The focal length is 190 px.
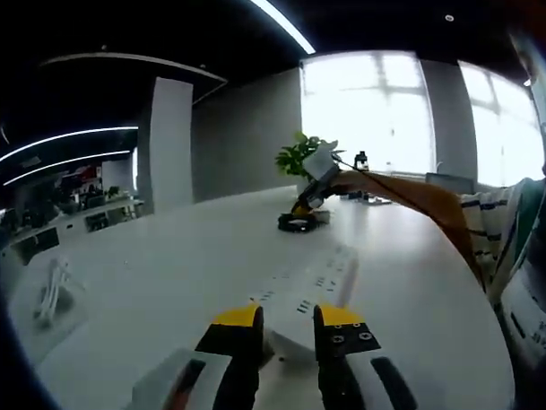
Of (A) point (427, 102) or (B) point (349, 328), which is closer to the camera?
(B) point (349, 328)

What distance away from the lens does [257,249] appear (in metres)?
0.35

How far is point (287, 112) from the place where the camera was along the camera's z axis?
92.76 inches

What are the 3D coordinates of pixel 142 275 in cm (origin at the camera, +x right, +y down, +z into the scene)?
(-21.6, 11.1, 23.8)

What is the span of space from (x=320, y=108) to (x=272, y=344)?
2.62 metres

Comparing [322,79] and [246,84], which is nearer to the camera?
[322,79]

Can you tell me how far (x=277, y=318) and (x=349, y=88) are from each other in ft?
8.68

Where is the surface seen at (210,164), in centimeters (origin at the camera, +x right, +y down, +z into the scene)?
(-107.4, -69.5, 306.4)

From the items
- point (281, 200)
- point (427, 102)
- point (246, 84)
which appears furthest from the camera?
point (246, 84)

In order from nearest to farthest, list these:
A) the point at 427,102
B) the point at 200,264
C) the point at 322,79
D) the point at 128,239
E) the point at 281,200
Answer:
the point at 200,264 < the point at 128,239 < the point at 281,200 < the point at 427,102 < the point at 322,79

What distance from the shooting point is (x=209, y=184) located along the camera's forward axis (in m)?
3.14

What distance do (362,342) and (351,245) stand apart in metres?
0.31

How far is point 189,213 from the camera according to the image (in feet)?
2.38

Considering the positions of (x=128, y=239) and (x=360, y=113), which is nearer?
(x=128, y=239)

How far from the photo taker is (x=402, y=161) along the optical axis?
182.6 cm

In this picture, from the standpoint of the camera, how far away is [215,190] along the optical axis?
3089mm

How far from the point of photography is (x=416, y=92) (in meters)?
1.52

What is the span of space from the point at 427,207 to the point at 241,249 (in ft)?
1.28

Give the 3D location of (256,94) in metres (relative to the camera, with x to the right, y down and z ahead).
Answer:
(-0.263, -1.671, 2.510)

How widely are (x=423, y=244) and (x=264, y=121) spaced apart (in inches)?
101.98

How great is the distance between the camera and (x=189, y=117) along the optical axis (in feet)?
8.14

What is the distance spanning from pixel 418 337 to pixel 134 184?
17.139ft

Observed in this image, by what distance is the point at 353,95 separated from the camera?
1981mm
